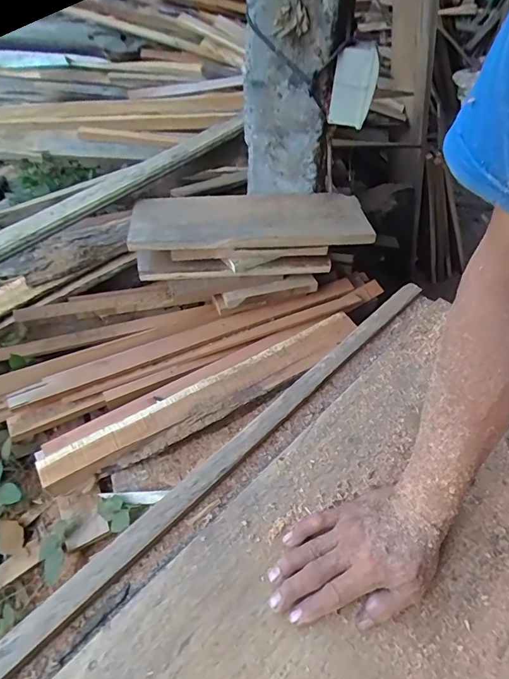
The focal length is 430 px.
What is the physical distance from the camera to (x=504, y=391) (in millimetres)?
343

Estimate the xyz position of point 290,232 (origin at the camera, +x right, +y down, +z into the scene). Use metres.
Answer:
(0.068, -0.204, 0.823)

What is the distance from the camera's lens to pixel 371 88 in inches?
30.18

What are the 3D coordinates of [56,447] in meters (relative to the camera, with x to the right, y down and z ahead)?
(-0.340, 0.186, 0.742)

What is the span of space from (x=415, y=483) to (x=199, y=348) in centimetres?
51.8

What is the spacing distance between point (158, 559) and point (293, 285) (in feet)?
1.884

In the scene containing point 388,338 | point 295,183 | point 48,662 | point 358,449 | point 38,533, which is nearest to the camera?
point 48,662

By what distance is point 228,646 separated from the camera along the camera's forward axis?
0.386 metres

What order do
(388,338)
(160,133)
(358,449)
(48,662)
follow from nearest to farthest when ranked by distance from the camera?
1. (48,662)
2. (358,449)
3. (388,338)
4. (160,133)

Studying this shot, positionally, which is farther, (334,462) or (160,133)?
(160,133)

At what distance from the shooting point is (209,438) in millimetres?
774

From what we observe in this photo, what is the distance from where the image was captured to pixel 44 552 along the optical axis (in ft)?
2.404

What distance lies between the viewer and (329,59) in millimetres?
741

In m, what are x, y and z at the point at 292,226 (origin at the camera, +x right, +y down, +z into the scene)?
(0.074, -0.218, 0.833)

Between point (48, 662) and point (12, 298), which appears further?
point (12, 298)

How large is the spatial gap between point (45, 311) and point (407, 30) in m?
1.238

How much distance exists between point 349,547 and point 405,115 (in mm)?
1355

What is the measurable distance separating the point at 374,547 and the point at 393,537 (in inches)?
0.82

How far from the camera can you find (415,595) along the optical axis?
384 millimetres

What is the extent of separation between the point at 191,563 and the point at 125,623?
76mm

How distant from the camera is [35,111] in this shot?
1.352 meters

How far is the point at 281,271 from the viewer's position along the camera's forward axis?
0.864 m
